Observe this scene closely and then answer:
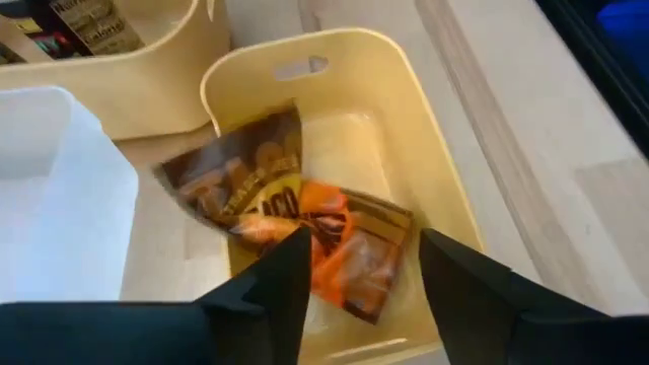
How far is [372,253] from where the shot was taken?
0.528 feet

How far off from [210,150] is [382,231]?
9.3 cm

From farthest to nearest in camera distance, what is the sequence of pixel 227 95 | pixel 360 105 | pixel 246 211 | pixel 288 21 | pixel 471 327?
pixel 288 21, pixel 360 105, pixel 227 95, pixel 246 211, pixel 471 327

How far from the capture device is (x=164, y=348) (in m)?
0.037

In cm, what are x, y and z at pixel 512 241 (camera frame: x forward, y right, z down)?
(18.3, 10.4, 3.1)

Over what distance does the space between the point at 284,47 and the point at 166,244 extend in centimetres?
13.3

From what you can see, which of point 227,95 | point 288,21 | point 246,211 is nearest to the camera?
point 246,211

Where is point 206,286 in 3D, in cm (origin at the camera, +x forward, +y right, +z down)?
(18.2, -6.8, 5.6)

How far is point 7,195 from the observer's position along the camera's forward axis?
0.215 metres

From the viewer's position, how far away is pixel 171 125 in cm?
21.1

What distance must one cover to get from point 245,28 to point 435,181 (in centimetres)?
20.9

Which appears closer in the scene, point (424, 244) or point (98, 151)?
point (424, 244)

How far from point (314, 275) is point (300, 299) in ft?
0.238

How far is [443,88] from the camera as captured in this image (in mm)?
232

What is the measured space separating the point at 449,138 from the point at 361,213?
0.091 metres

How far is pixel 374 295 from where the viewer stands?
15.5 cm

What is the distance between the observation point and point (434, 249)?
3.58 inches

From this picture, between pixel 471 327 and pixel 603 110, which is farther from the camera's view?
pixel 603 110

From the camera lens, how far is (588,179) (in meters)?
0.197

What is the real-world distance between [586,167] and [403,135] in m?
0.120

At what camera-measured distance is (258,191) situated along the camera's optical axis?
162 millimetres

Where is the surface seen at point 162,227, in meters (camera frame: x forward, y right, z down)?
(0.199, -0.100, 0.025)

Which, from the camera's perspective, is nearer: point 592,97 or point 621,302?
point 621,302
